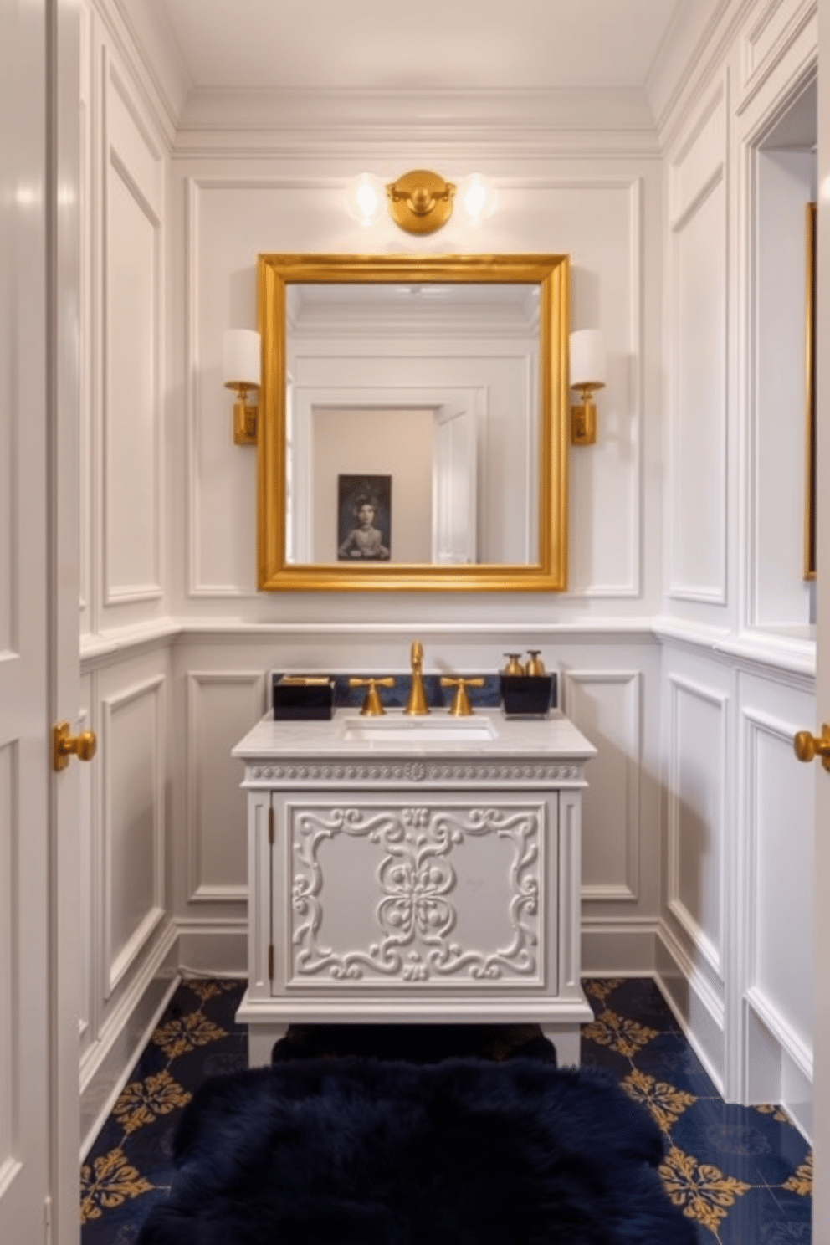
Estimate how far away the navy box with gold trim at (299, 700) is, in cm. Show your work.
Endpoints: (273, 698), (333, 698)
True size: about 15.5 cm
Apparent size = 333 - 273 = 60 px
Focal length: about 950 px
Depth = focal length * true size / apparent size = 950 * 15.5 / 60 = 245.4 cm
